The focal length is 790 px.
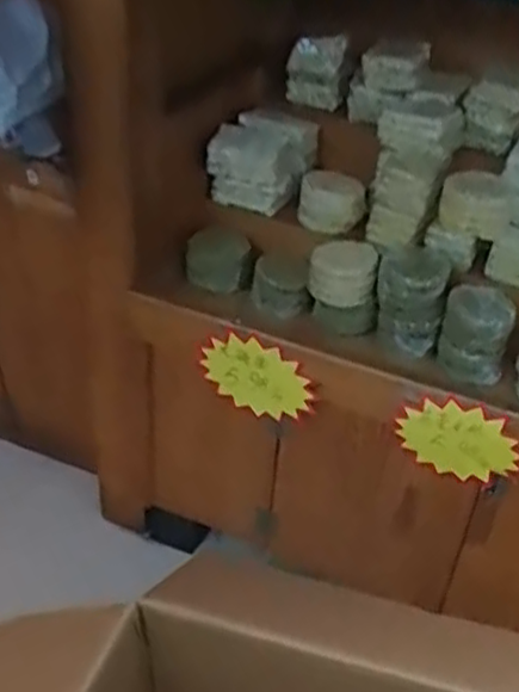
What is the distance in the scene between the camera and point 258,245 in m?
1.56

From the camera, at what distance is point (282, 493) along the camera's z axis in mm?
1561

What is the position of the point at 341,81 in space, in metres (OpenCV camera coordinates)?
(0.160, -0.507, 1.551)

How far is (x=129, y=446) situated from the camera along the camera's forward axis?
176.3 centimetres

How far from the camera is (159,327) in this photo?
1.46 m

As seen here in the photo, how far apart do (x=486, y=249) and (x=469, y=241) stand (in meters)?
0.04

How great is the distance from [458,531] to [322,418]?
0.31 metres

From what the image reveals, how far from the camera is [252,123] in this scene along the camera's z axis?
1504mm

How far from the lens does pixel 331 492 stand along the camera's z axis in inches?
58.40

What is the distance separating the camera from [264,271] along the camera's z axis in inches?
61.59

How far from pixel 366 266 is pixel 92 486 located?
0.92 meters

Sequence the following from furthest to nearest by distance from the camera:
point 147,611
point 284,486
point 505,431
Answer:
point 284,486 > point 505,431 > point 147,611

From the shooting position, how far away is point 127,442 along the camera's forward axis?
69.48 inches

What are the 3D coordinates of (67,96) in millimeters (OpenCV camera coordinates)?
(-343, -447, 1485)

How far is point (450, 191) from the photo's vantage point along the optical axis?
1.32 m

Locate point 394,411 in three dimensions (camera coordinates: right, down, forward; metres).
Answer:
(0.223, 0.108, 1.299)

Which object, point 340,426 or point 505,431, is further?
point 340,426

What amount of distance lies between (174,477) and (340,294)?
1.885 feet

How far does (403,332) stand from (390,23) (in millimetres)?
569

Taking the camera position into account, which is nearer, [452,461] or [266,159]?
[452,461]

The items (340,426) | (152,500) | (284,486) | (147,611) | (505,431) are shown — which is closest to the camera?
(147,611)

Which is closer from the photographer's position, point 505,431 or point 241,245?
point 505,431

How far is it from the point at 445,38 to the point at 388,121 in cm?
23.3
